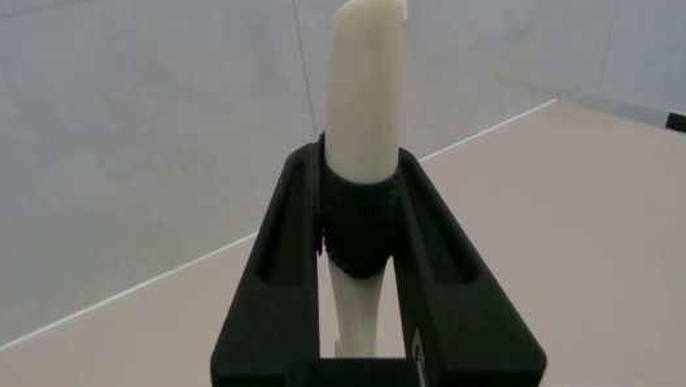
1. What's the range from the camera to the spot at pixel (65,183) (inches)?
Looks like 16.3 inches.
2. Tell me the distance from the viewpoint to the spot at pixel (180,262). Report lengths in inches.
Maybe 20.9 inches.
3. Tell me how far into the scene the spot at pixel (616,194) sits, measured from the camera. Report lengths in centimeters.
56.9 centimeters from the camera.
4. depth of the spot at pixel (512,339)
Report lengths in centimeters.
It's about 6.9 centimeters away.
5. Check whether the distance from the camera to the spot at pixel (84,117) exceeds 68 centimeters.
no
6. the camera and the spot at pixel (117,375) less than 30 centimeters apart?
no
